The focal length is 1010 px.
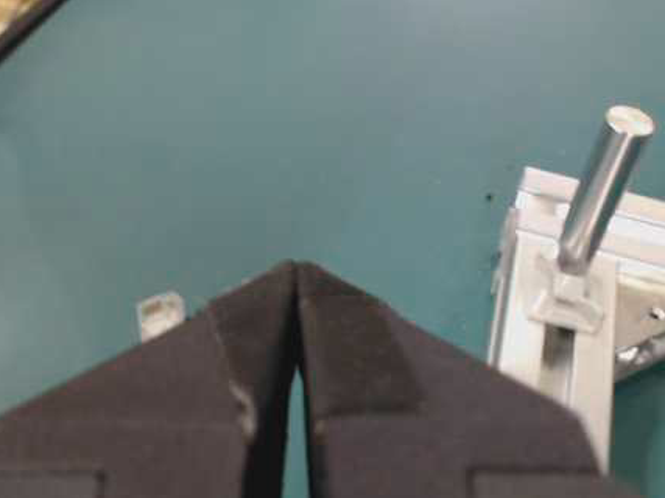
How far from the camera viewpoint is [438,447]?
0.272 feet

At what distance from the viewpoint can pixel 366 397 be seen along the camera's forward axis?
3.59 inches

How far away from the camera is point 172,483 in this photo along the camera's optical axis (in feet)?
0.252

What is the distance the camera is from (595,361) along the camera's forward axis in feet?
0.859

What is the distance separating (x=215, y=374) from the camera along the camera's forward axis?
96mm

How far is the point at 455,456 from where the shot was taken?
0.082 metres

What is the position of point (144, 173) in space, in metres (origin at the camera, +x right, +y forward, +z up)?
(-0.060, 0.323, 0.024)

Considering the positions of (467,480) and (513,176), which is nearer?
(467,480)

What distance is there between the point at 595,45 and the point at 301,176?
0.147 metres

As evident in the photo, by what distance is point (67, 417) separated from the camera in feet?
0.276

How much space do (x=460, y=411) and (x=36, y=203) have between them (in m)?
0.243

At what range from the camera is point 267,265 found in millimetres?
304

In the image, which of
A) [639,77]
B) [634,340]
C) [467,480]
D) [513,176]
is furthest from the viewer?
[639,77]

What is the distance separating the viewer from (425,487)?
0.257 ft

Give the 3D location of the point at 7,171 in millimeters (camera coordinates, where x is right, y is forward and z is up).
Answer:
(-102, 315, 24)

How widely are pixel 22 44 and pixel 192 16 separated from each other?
0.208ft

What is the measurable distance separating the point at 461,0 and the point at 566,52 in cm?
4.8

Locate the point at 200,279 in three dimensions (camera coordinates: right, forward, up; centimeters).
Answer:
(-3.9, 29.6, -0.9)

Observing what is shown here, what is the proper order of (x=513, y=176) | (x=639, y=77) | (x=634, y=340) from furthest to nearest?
(x=639, y=77)
(x=513, y=176)
(x=634, y=340)

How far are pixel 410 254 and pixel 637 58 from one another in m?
0.152

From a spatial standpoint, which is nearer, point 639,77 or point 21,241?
point 21,241

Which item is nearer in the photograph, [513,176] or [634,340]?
[634,340]

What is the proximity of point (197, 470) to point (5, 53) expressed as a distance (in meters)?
0.315
